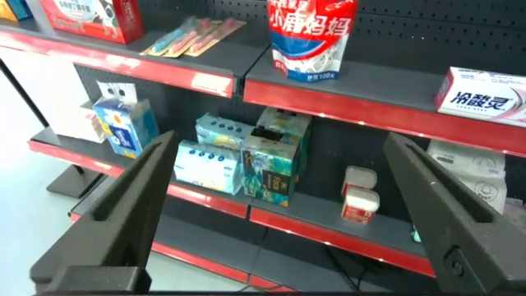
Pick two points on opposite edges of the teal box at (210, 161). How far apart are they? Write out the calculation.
True size ≈ 12.7 cm
Edges: (204, 187), (214, 147)
Size in pixels = sqrt((214 - 204)^2 + (187 - 147)^2) = 41 px
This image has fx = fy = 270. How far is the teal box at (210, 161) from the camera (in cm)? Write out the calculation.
Distance = focal length * true size / size in pixels = 270 * 12.7 / 41 = 83.6 cm
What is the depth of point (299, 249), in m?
1.078
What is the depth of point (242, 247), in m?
1.103
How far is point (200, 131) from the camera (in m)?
0.832
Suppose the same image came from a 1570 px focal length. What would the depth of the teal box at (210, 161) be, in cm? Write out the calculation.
Distance = focal length * true size / size in pixels = 1570 * 12.7 / 41 = 486.3 cm
